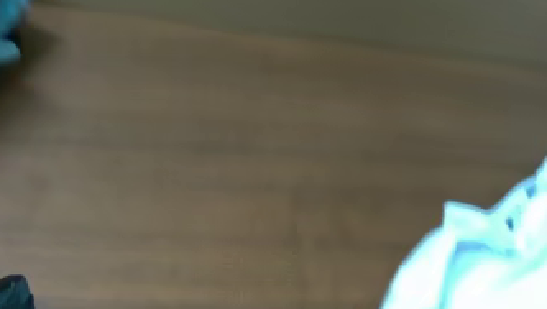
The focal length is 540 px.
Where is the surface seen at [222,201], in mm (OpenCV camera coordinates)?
(-34, 31, 367)

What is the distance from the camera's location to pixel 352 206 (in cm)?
38.5

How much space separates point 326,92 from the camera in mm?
512

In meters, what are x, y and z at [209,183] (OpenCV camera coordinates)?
(-0.044, 0.020, 0.380)

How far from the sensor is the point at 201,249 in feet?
1.083

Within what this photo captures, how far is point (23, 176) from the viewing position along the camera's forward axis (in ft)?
1.169

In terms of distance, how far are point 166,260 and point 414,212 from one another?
0.180 meters

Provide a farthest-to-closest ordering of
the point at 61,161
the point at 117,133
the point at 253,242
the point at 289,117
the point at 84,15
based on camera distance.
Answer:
the point at 84,15, the point at 289,117, the point at 117,133, the point at 61,161, the point at 253,242

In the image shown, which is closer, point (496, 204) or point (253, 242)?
point (253, 242)

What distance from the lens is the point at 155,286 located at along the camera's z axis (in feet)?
0.994

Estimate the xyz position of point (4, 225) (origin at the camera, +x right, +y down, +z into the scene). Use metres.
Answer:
(-0.157, 0.041, 0.321)

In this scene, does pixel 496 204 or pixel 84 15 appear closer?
pixel 496 204

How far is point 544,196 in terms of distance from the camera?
0.416 meters

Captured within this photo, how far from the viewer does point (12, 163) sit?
36.5 cm

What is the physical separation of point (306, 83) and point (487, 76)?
23.6 centimetres

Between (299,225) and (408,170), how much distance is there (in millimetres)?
121

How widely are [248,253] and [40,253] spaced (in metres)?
0.118

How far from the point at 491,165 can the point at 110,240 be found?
0.318 m

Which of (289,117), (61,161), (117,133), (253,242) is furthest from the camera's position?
(289,117)

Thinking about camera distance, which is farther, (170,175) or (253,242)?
(170,175)

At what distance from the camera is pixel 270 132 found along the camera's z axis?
1.458ft

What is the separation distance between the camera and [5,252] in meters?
0.306

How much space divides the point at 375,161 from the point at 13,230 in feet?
0.860
